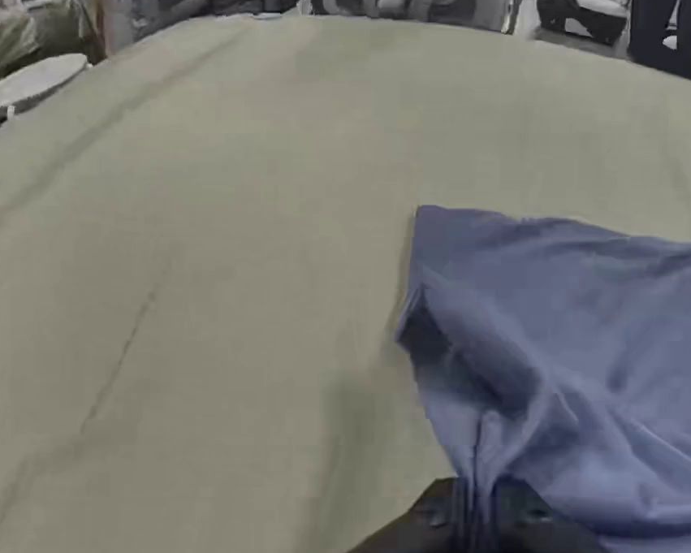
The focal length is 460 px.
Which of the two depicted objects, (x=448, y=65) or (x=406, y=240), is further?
(x=448, y=65)

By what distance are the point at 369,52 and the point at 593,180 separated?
46.1cm

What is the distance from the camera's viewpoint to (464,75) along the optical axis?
62.8 cm

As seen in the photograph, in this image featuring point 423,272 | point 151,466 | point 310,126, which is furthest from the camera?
point 310,126

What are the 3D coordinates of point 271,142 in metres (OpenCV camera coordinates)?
(-0.080, -0.135, 0.466)

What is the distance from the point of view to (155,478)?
0.690ft

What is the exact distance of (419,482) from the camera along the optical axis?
7.97 inches

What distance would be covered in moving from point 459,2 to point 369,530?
3.807 feet

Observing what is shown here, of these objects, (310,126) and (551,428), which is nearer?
(551,428)

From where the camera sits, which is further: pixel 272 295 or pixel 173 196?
pixel 173 196

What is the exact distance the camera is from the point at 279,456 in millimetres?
218

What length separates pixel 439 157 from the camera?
1.416ft

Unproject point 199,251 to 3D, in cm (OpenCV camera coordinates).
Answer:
(-11.0, -1.9, 33.9)

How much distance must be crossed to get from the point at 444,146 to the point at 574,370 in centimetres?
29.5

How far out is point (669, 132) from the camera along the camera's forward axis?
513 mm

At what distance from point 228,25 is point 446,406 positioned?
3.195 ft

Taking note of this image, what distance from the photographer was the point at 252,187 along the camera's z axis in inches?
15.77

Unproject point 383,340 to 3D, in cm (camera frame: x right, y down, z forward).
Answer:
(2.2, 3.8, 27.0)

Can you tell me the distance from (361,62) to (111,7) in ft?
6.46

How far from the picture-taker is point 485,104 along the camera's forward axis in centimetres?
53.9

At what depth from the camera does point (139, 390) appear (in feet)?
0.82

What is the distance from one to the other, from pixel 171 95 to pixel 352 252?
43.2 centimetres

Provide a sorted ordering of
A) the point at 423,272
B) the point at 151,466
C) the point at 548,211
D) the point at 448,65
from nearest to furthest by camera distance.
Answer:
1. the point at 151,466
2. the point at 423,272
3. the point at 548,211
4. the point at 448,65
